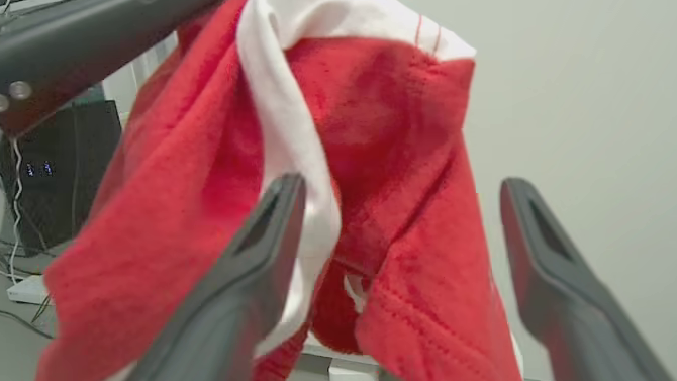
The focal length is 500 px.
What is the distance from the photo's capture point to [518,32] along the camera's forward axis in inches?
23.42

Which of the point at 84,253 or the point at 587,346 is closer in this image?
the point at 587,346

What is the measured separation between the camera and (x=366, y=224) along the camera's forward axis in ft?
0.416

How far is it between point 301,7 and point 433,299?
0.267 ft

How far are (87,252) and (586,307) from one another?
0.354 feet

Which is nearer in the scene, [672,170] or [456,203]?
[456,203]

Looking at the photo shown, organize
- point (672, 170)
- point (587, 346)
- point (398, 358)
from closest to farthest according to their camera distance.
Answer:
1. point (587, 346)
2. point (398, 358)
3. point (672, 170)

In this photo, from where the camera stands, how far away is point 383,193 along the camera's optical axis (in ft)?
0.415

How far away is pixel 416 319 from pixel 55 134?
2081 millimetres

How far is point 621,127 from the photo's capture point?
57.3cm

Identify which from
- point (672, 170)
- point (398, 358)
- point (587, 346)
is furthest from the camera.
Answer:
point (672, 170)

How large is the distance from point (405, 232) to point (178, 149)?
60 mm

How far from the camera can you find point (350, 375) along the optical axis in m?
0.934

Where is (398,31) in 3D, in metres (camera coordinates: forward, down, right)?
(0.119, -0.039, 0.014)

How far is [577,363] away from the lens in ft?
0.209

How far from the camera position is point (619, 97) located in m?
0.562

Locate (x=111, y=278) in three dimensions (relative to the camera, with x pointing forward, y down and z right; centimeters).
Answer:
(12.2, 2.0, -5.2)

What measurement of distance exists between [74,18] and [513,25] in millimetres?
566

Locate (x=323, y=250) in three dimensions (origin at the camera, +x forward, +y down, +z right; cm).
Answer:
(12.4, 1.5, -0.4)

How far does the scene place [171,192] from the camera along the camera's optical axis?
0.413 ft

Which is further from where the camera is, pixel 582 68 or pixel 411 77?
pixel 582 68

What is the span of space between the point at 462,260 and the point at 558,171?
57.7cm

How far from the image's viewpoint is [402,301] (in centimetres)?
11.6
